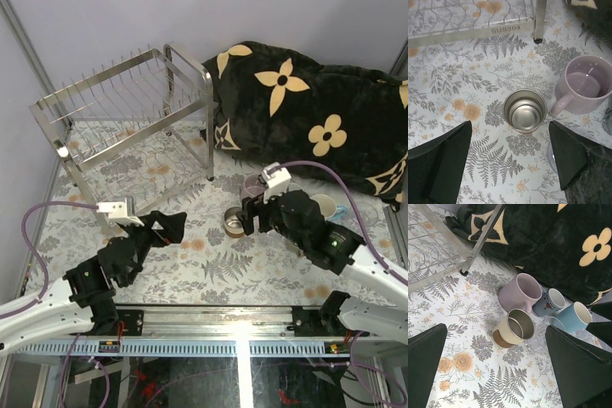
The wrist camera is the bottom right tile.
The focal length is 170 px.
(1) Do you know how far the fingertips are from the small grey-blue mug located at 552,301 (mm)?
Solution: 370 millimeters
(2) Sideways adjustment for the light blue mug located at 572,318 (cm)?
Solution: 22.8 centimeters to the right
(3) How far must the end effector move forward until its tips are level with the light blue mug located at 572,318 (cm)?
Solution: 21.3 centimeters
